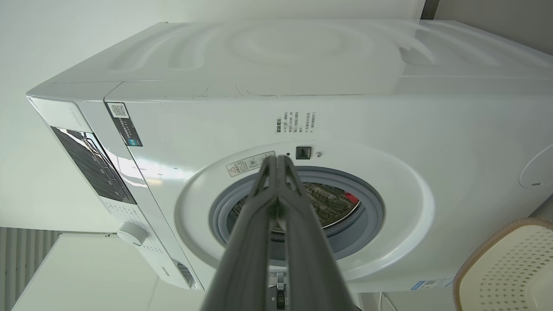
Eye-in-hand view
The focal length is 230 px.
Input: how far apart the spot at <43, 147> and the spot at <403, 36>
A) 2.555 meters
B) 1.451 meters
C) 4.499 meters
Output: B) 1.451 meters
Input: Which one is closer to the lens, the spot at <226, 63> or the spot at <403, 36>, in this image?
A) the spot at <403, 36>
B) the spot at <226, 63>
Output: B) the spot at <226, 63>
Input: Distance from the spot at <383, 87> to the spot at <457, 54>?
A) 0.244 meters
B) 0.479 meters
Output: A) 0.244 meters
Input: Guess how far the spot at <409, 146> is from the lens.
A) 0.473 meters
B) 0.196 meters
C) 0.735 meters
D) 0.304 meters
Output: D) 0.304 meters
